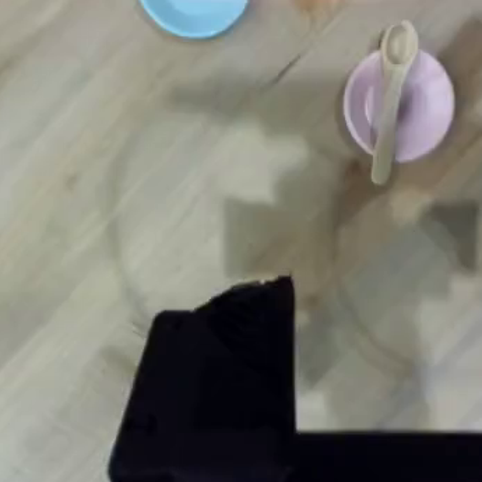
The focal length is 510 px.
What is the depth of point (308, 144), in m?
0.373
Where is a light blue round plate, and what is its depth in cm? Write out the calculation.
Position in the image: (193, 17)
Opposite edges: (151, 18), (239, 18)
Apparent span = 239 − 151 = 88 px
Physical span ≈ 5.9 cm
Depth = focal length × physical span ÷ apparent span = 510 × 5.9 ÷ 88 = 34.2 cm
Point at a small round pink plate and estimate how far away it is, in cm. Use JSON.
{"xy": [429, 95], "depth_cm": 36.4}
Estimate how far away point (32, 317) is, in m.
0.383
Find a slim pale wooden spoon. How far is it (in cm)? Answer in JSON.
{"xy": [401, 37], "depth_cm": 35.2}
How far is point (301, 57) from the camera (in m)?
0.363
